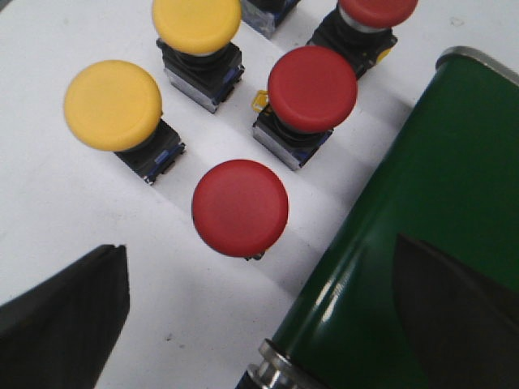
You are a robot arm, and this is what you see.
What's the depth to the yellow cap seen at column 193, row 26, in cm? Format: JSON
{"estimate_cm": 16.9}
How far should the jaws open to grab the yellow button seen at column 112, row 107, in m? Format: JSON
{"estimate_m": 0.037}
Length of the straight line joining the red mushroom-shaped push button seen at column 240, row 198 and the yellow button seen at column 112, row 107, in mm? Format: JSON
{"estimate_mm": 63}
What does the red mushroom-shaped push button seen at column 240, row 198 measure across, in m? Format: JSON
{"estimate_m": 0.038}
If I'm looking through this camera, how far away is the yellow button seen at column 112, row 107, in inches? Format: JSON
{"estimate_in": 6.3}
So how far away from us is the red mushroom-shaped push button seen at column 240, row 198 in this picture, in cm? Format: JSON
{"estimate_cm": 15.6}
